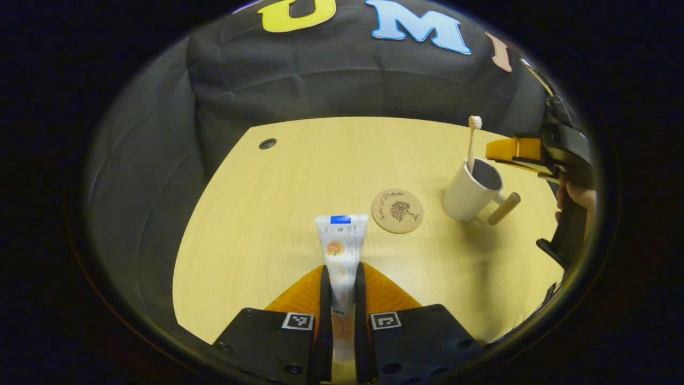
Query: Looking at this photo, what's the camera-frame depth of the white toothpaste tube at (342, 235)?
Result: 13.0 cm
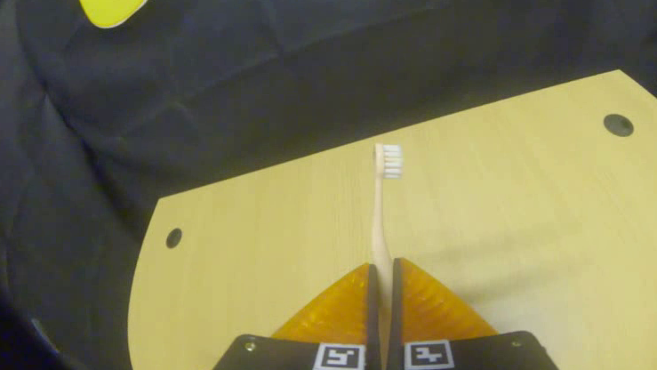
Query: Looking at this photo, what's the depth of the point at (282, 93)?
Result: 52.2 cm
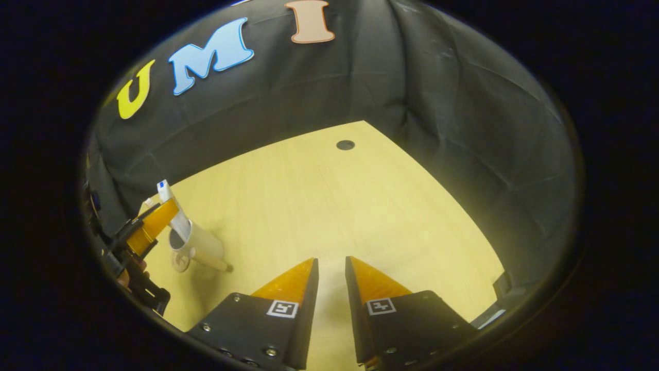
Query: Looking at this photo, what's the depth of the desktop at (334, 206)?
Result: 34.6 cm
